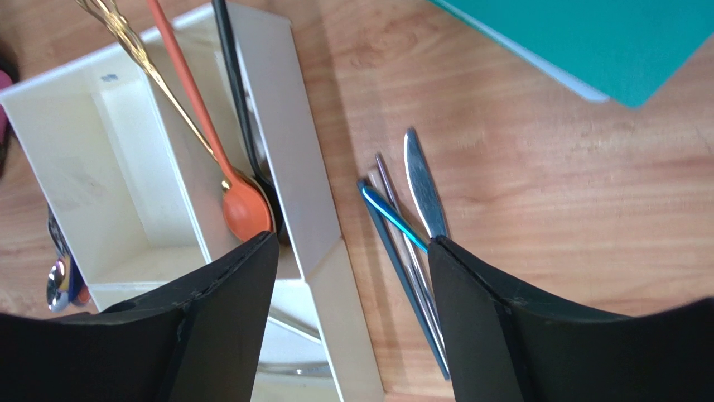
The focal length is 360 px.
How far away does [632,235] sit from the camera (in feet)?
0.74

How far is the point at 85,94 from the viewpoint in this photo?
32.1 cm

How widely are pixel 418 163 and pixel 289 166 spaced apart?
90mm

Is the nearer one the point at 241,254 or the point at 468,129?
the point at 241,254

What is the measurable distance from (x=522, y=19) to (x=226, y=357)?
20.9 cm

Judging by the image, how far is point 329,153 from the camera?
276 mm

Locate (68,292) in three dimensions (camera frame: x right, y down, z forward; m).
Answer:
(-0.337, 0.110, 0.423)

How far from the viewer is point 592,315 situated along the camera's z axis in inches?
2.66

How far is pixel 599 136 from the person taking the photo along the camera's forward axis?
8.42 inches

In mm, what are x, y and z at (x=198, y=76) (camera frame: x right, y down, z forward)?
(-123, -98, 285)

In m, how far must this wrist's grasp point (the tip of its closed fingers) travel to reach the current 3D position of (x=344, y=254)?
0.15

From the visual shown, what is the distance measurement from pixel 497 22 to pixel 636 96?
0.08m

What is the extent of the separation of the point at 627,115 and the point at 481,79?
0.279ft

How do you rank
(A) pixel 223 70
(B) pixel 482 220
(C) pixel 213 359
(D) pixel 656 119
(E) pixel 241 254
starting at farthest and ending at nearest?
(A) pixel 223 70 → (B) pixel 482 220 → (D) pixel 656 119 → (E) pixel 241 254 → (C) pixel 213 359

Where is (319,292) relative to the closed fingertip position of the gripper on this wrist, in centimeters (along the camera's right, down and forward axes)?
(-2.1, 4.6, 9.6)

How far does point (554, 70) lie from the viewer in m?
0.21

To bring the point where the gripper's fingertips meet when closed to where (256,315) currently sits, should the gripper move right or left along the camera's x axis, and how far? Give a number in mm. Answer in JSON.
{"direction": "left", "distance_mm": 32}

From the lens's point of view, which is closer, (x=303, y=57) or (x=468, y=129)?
(x=468, y=129)

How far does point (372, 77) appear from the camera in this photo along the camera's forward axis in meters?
0.25

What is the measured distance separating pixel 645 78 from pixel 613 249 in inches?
4.32

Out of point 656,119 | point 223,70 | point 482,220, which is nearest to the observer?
point 656,119

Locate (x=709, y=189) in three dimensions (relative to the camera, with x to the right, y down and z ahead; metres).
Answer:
(0.205, -0.006, 0.205)

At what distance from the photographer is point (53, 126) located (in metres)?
0.30

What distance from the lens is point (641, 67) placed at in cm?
17.8

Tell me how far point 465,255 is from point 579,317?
2.06 inches

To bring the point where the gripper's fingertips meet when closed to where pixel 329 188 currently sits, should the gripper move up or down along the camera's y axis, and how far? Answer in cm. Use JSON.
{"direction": "up", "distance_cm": 2.6}
